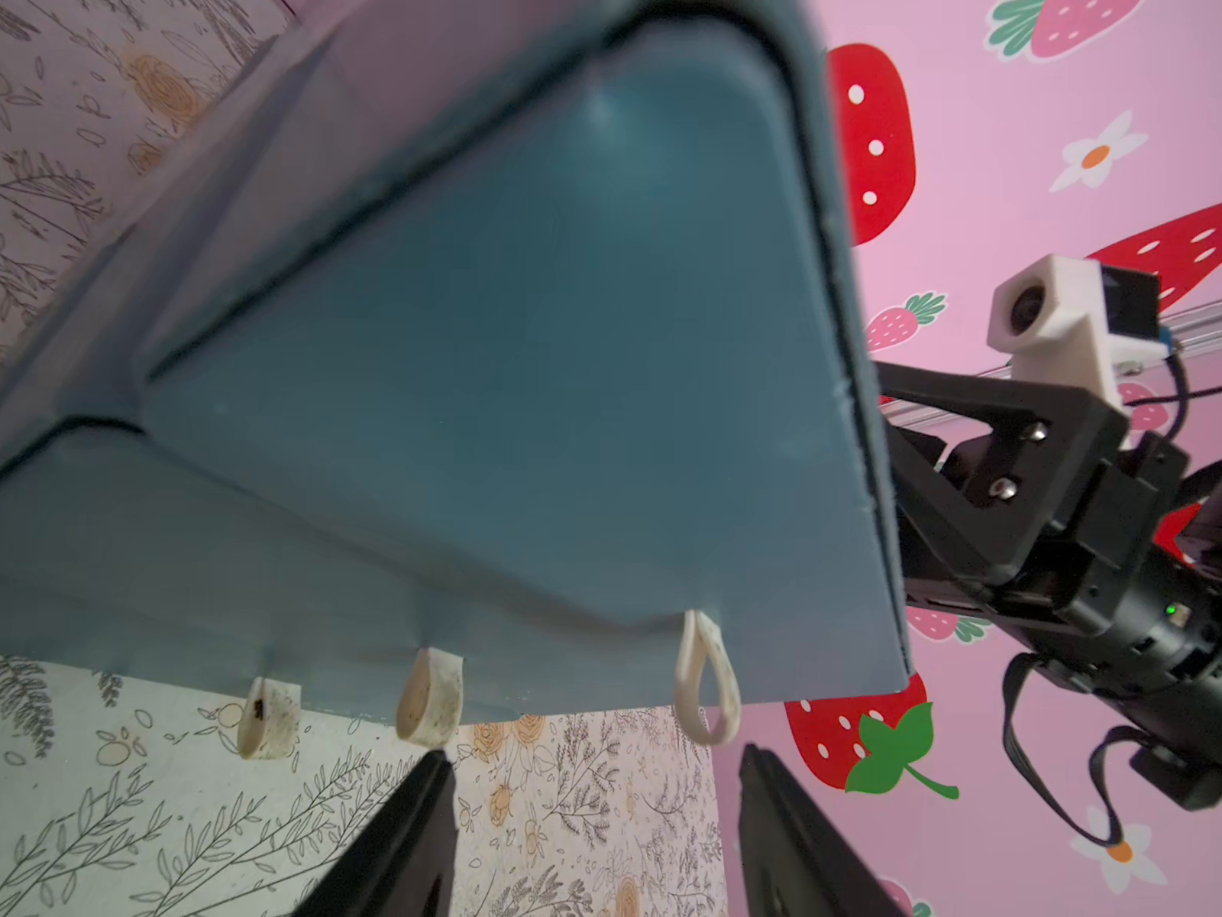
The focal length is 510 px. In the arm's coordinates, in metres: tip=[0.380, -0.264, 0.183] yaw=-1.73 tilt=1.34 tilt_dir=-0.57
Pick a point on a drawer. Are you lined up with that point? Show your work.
Drawer: pixel (486, 357)
Going straight down, the gripper lands at: (150, 812)
Offset right in the picture ≈ -0.069 m, ignoring height (the point only appears right of the landing spot because of the viewpoint)
Offset up in the picture ≈ 0.024 m
Picture right, in the arm's axes = (cos(yaw), sin(yaw)) = (cos(-1.73), sin(-1.73)) = (-0.159, -0.987)
Picture up, in the arm's axes = (-sin(yaw), cos(yaw)) = (0.987, -0.159)
Move = offset right · picture right + offset up · picture up = -0.069 · (-0.159, -0.987) + 0.024 · (0.987, -0.159) = (0.035, 0.064) m
Target = tip + move = (0.380, -0.264) + (0.035, 0.064) = (0.415, -0.200) m
Distance to move = √(0.035² + 0.064²) = 0.073 m
Lined up (within 0.02 m)? 0.073 ≥ 0.02, so no
